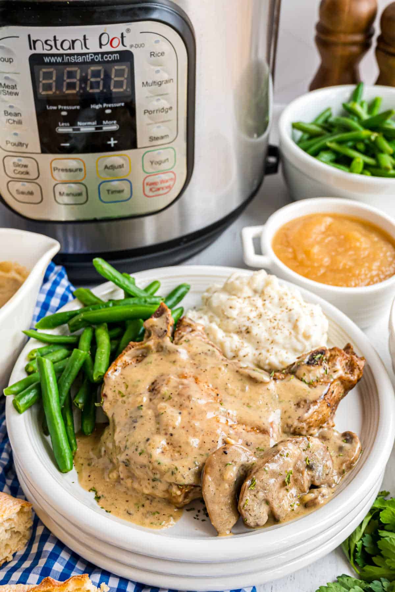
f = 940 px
Find the distance between the digital display and the camera. Give it in inches. Answer: 25.5 in
Find the distance between the green bean at (54, 414) and the camera. Give it in inches. Answer: 24.5 in
Find the distance between pixel (253, 44) and the camera. Give it in inches. Answer: 28.0 in
Find the distance between the instant pot logo and the camera. Give it in inches. Answer: 24.8 in
Find the distance between the mashed potato and the camera. Give it in inches. Answer: 27.5 in
Find the distance between the sliced mushroom at (283, 478) and the camera. Give it in inches. Answer: 22.7 in
Depth of pixel (210, 103) from the viewer? Give it in inches. Answer: 27.7 in
